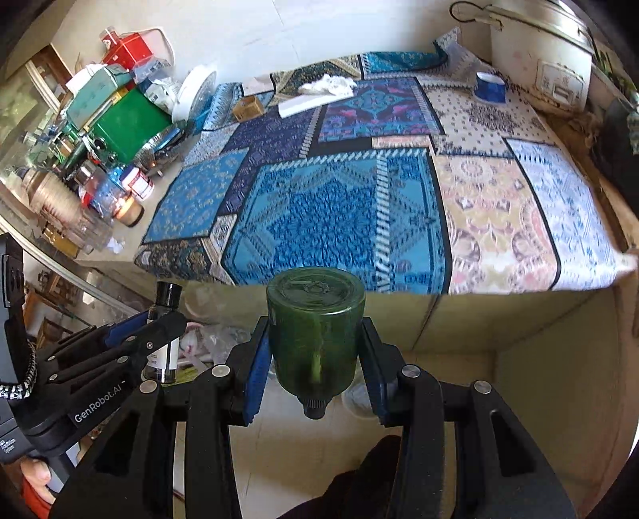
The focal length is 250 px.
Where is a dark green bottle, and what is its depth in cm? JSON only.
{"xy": [315, 331], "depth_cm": 9.1}
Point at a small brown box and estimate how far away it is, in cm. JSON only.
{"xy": [248, 107], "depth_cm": 44.6}
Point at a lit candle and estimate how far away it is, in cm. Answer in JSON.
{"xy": [130, 210], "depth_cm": 41.9}
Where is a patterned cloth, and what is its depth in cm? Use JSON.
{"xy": [340, 208], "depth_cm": 26.4}
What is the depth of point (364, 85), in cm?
41.3
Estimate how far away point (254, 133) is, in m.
0.427
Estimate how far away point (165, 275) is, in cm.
34.7
